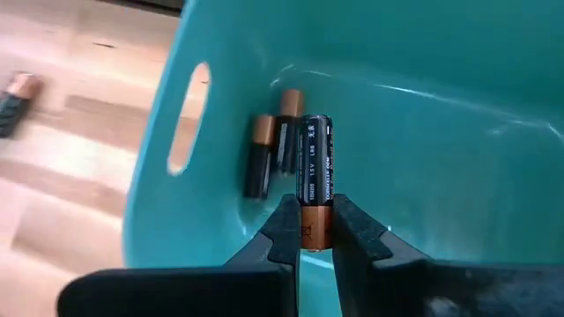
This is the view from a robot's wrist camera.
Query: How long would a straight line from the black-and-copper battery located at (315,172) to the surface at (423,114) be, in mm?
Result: 98 mm
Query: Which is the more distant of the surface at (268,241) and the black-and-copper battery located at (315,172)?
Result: The black-and-copper battery located at (315,172)
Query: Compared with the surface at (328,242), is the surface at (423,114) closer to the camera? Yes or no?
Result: No
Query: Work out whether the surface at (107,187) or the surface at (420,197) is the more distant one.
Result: The surface at (107,187)
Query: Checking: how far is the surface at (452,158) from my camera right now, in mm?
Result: 160 mm
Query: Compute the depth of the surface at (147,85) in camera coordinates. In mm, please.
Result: 194 mm
